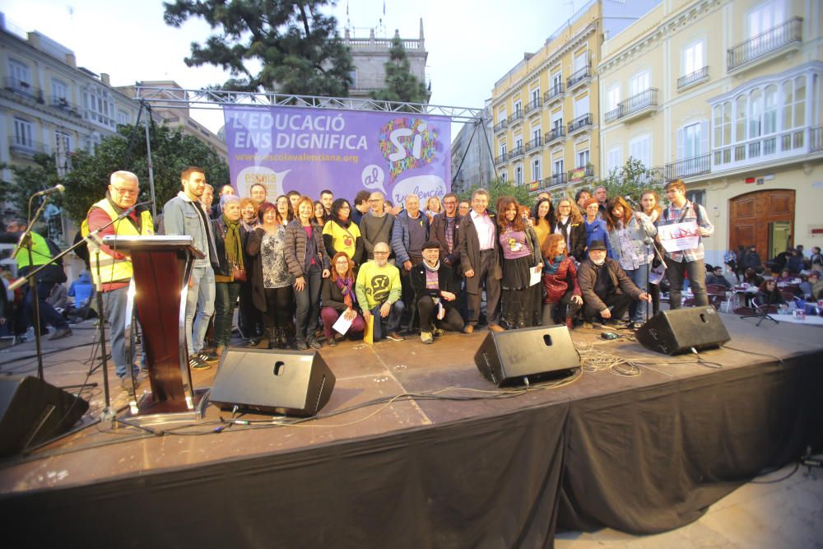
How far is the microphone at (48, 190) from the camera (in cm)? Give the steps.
Opposite edges: (33, 194), (65, 187)
True span across the line of sight ≈ 17.2 cm
Span in pixels = √((65 - 33)² + (194 - 187)²) = 33 px
Focal length ≈ 390 px
Depth = focal length × true span / span in pixels = 390 × 17.2 / 33 = 203.3 cm
